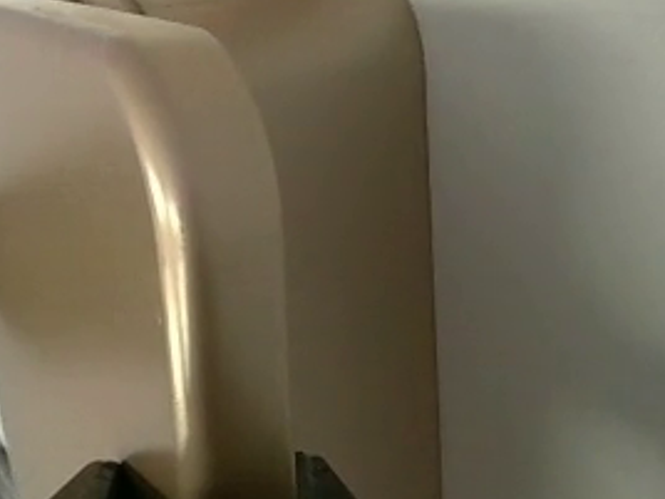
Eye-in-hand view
[request] Compare the depth of the spot at x=244, y=232 and the spot at x=405, y=251. Which is farther?
[reply] The spot at x=405, y=251.
[request] Between the spot at x=301, y=284 and the spot at x=115, y=398, what's closest to the camera?
[reply] The spot at x=115, y=398.
[request] Not the pixel distance, the real one: how far is the spot at x=244, y=232 from the spot at x=405, y=251, in mm?
[reply] 83 mm.
[request] Camera distance of the spot at x=524, y=460, in mm?
[reply] 186 mm.
[request] What distance is the spot at x=281, y=35 from the camera at, in mm?
[reply] 174 mm.
[request] distance camera the spot at x=477, y=73
(in mm)
[reply] 178 mm.
[request] Could you tell me how far apart the spot at x=281, y=35 and the spot at x=115, y=398 really are, in mm?
[reply] 71 mm.
